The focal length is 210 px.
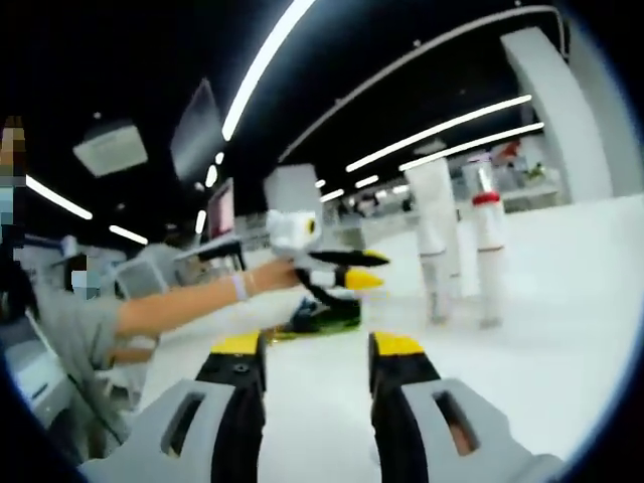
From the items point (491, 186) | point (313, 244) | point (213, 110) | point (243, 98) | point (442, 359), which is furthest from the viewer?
point (243, 98)

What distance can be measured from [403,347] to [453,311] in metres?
0.188

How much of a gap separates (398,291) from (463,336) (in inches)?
7.05

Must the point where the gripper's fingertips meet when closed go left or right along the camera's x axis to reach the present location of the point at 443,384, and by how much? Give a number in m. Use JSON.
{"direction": "right", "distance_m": 0.033}

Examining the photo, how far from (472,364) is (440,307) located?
0.277ft

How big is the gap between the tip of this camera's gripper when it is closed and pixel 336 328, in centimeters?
15.3

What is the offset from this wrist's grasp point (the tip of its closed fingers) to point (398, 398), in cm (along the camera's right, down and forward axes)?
(1.5, -0.4, -7.6)

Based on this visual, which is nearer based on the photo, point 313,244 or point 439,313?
point 439,313

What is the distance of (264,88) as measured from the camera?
93.09 inches

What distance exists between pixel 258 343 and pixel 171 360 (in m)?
0.289

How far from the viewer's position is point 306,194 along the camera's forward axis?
4688 mm

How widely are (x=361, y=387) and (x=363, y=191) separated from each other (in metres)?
5.243

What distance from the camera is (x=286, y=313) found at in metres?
0.382

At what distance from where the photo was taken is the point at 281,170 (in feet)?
15.133

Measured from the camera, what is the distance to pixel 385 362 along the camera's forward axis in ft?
0.247

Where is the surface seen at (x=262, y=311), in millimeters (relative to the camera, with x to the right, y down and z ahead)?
(-119, 148, 424)

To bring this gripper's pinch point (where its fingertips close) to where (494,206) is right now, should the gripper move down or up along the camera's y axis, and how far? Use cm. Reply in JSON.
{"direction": "up", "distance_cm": 9.3}

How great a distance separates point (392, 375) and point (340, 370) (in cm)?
14.0

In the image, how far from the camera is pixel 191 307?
32.8 cm

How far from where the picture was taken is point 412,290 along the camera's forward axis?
331 millimetres

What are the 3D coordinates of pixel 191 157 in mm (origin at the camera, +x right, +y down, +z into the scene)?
(-628, -414, 865)

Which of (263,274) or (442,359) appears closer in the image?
(442,359)

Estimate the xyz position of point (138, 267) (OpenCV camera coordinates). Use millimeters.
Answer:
(-1181, 170, 1024)

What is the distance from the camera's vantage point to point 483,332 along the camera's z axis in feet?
0.503

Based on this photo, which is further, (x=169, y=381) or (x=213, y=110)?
(x=213, y=110)

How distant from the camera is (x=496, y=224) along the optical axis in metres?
0.147

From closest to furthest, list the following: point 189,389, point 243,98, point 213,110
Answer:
point 189,389 < point 213,110 < point 243,98
